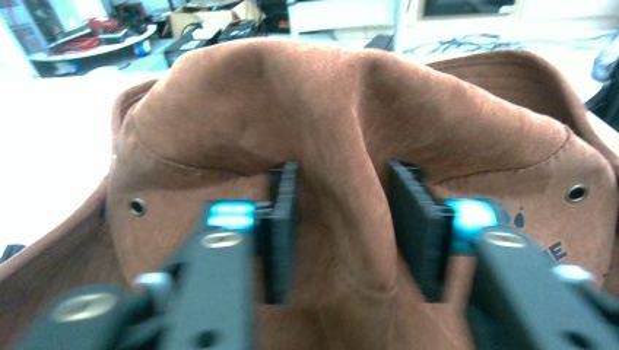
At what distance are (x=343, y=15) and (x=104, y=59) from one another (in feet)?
6.402

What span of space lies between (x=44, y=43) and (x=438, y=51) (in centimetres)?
303.5

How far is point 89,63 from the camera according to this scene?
2.541 metres

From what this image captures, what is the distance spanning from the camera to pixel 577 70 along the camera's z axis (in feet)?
5.753

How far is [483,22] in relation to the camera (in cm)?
235.5

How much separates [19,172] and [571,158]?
1.310 ft

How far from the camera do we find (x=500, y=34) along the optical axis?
7.835ft

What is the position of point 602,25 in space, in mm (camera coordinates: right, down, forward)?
(2089, -1065, 2259)

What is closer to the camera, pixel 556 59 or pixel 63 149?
pixel 63 149

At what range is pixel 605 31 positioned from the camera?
2.278 m

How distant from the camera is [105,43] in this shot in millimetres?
2606

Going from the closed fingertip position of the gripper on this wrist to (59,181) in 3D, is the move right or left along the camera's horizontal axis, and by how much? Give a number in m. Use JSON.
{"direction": "left", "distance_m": 0.227}

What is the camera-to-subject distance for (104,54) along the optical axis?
2.557 m

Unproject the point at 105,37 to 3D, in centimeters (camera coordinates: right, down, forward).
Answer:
(-168.6, -114.0, 260.9)

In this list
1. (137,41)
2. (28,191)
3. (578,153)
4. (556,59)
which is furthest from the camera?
(137,41)

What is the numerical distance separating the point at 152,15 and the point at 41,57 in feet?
3.257

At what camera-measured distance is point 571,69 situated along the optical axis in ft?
5.818

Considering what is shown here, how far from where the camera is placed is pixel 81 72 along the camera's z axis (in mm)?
2545

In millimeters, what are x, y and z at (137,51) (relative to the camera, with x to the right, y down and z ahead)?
(-1452, -1042, 2672)

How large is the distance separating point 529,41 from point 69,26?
11.904 feet

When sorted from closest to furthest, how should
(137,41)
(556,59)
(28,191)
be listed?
1. (28,191)
2. (556,59)
3. (137,41)

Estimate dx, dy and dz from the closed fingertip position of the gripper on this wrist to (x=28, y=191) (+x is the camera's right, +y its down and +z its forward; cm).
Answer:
(-24.6, 0.8, 15.4)

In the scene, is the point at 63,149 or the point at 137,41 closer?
the point at 63,149

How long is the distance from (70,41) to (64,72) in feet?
0.833

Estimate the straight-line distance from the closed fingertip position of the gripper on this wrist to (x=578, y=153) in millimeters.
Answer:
89
